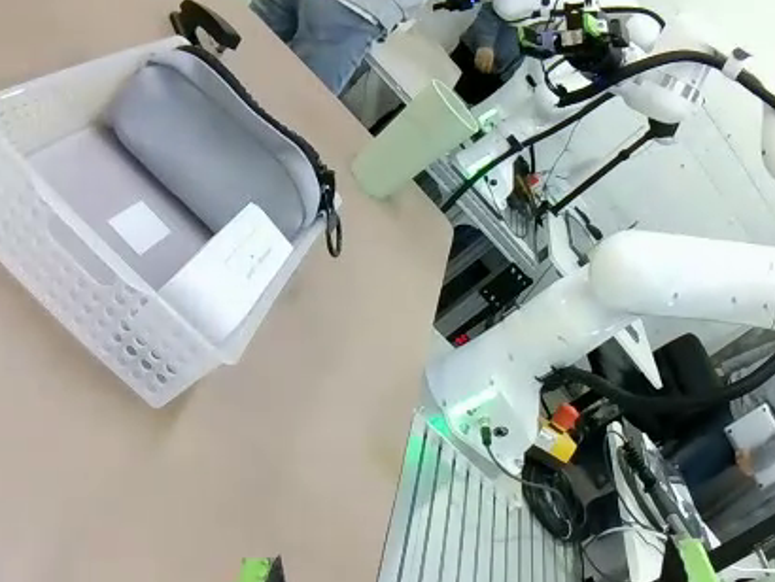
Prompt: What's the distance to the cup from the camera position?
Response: 83.3 cm.

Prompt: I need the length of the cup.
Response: 17.5 cm.

